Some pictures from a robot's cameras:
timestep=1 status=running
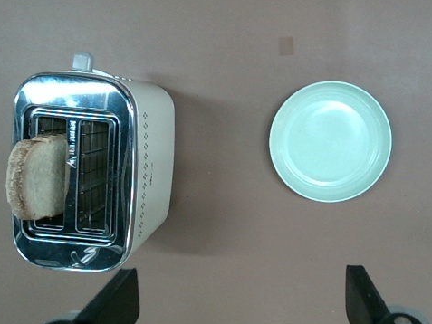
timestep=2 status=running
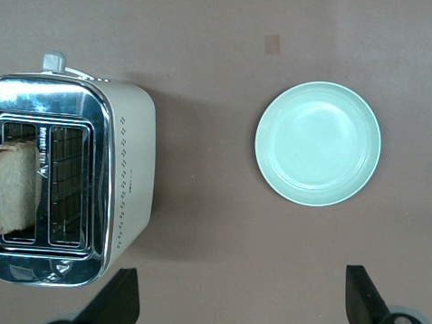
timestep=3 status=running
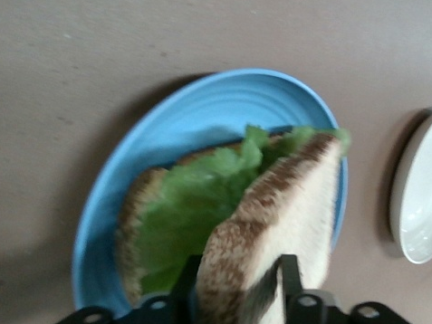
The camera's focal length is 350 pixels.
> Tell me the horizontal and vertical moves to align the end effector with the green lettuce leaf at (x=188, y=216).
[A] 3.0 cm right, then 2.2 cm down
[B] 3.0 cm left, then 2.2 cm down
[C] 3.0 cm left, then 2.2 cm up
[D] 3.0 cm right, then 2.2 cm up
C
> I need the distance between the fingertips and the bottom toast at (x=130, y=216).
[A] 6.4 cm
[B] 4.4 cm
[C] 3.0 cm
A
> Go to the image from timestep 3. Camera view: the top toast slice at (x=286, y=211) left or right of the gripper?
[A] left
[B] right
B
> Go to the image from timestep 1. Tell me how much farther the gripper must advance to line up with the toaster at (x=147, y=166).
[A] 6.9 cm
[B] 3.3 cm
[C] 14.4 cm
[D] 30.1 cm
D
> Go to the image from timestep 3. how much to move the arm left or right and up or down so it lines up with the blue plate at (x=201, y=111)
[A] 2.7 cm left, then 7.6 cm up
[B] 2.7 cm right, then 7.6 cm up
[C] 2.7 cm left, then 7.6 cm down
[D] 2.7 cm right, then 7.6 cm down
A
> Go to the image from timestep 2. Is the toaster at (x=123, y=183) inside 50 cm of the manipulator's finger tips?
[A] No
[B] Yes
B
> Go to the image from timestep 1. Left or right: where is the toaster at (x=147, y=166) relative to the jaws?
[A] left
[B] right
A
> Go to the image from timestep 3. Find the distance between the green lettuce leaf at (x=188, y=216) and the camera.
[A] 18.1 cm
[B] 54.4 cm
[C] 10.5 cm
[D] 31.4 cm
A
